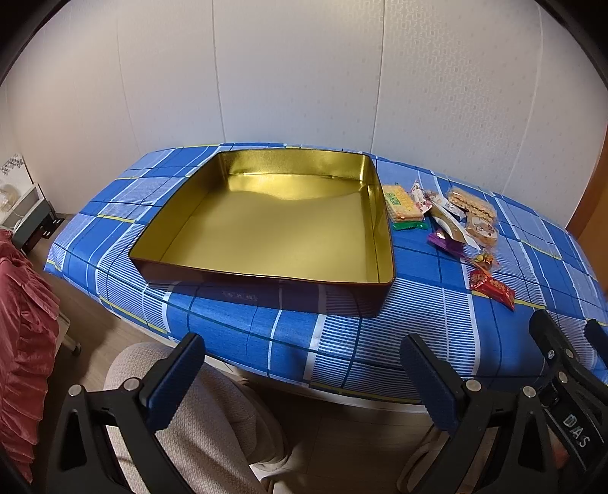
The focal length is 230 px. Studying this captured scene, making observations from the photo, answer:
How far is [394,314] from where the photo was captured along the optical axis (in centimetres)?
21.8

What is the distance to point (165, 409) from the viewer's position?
0.063 m

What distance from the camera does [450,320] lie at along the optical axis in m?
0.210

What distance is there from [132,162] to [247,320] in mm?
876

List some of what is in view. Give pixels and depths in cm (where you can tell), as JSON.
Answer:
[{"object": "small shelf", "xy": [30, 212]}, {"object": "green-edged cracker pack", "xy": [401, 201], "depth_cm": 32.1}, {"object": "red packet", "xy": [491, 287], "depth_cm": 21.6}, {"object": "red cloth", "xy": [23, 342]}, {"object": "shallow gold tin", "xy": [372, 212]}]

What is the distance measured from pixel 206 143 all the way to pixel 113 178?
598mm

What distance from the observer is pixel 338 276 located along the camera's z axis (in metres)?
0.251

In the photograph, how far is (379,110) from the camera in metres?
0.417

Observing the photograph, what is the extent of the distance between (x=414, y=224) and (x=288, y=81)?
42.1cm

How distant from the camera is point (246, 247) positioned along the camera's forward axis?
282mm

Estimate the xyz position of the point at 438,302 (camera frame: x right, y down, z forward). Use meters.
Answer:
(0.152, 0.041, 0.226)

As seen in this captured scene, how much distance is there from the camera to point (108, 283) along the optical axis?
0.836ft

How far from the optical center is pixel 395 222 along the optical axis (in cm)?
30.3

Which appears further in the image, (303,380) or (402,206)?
(402,206)

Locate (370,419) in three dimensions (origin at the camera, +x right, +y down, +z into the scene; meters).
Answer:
(0.179, 0.402, 0.493)

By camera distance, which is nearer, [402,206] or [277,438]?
[402,206]

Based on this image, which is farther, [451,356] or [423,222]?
[423,222]

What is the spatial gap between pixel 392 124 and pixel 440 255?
1.136 ft
